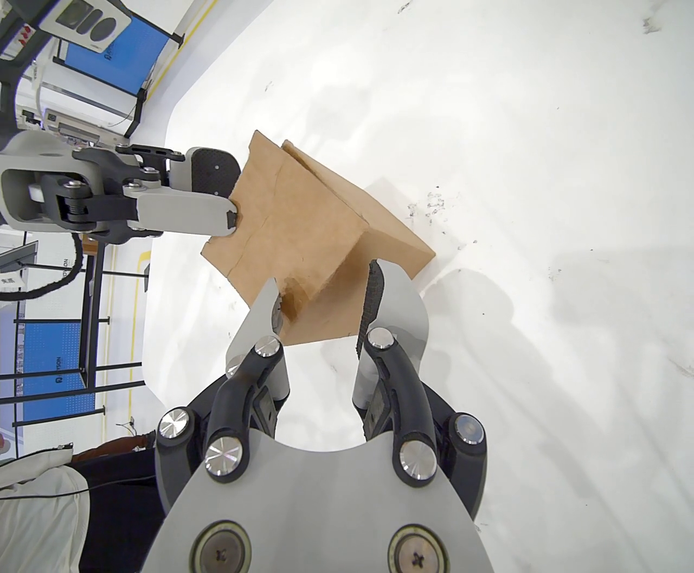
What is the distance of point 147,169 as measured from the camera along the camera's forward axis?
0.449 feet

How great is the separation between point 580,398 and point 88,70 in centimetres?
447.0

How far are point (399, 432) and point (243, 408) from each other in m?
0.04

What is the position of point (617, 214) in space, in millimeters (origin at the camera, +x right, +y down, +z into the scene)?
(132, -30, 113)

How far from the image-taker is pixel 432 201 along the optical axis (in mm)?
173

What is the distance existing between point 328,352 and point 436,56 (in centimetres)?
24.0

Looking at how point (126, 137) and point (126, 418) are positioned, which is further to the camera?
point (126, 137)

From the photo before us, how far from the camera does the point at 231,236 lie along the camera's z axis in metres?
0.16

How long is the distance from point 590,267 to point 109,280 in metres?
4.50

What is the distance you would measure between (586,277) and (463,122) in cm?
11.5

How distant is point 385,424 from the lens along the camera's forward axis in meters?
0.07

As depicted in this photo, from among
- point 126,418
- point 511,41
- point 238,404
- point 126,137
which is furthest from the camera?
point 126,137

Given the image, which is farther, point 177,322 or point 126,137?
point 126,137

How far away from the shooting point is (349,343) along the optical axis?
21.2 centimetres

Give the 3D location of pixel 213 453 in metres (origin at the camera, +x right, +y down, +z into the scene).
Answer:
(-0.028, 0.039, 0.056)

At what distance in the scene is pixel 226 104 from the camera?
36.7 centimetres

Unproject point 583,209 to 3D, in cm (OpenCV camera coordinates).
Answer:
(12.2, -3.4, 12.2)

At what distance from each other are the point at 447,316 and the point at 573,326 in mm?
63

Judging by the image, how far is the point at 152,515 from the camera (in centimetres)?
64.9

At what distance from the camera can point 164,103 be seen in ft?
8.70

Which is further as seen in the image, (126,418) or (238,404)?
(126,418)

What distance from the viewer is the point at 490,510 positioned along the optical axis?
0.14 meters

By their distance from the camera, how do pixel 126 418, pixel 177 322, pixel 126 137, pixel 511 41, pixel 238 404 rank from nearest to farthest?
pixel 238 404, pixel 511 41, pixel 177 322, pixel 126 418, pixel 126 137
